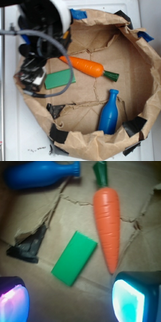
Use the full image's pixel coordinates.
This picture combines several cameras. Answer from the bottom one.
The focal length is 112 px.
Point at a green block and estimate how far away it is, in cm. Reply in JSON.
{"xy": [74, 258], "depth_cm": 12.9}
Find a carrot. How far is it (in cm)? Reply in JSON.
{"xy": [108, 222], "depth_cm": 11.4}
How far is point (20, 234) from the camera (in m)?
0.130
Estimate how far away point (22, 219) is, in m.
0.168
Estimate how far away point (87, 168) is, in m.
0.151
